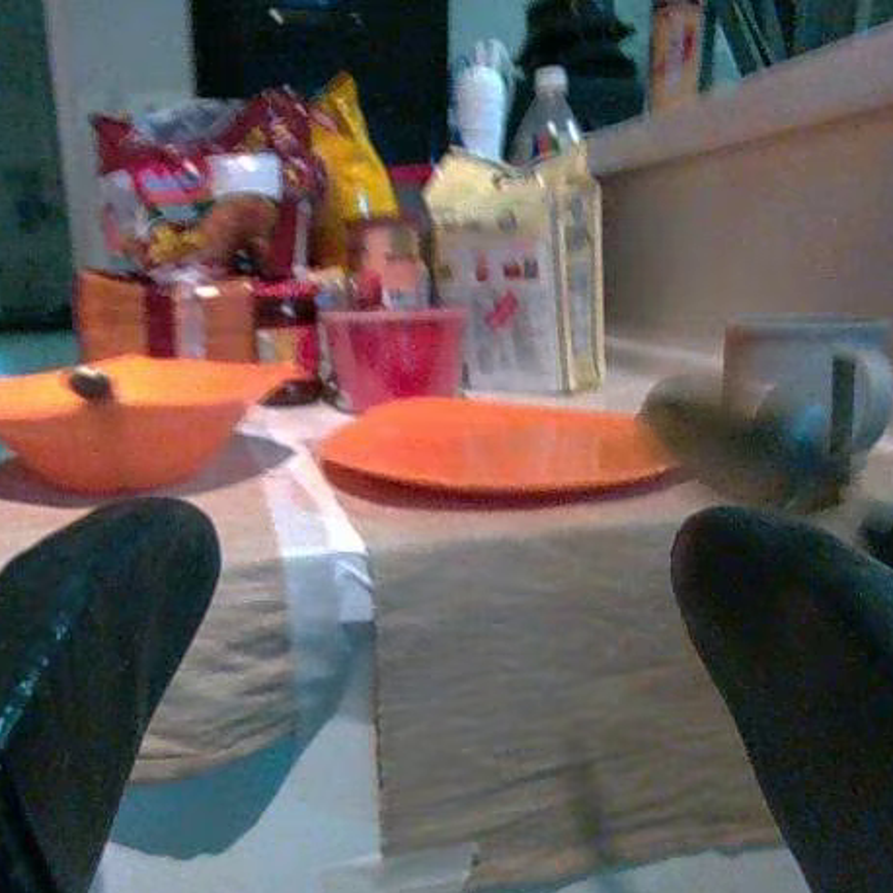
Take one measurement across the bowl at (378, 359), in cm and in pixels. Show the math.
Real span: about 10.2 cm
Edge pixels: (333, 360), (461, 358)
Span in the image = sqrt((461 - 333)^2 + (360 - 358)^2) = 128 px
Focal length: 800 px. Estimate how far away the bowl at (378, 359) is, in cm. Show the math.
Distance = focal length * real span / span in the image = 800 * 10.2 / 128 = 63.7 cm
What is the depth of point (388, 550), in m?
0.342
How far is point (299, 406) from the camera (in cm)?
68.8
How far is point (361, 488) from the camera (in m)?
0.426
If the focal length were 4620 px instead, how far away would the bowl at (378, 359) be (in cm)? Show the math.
Distance = focal length * real span / span in the image = 4620 * 10.2 / 128 = 368.2 cm
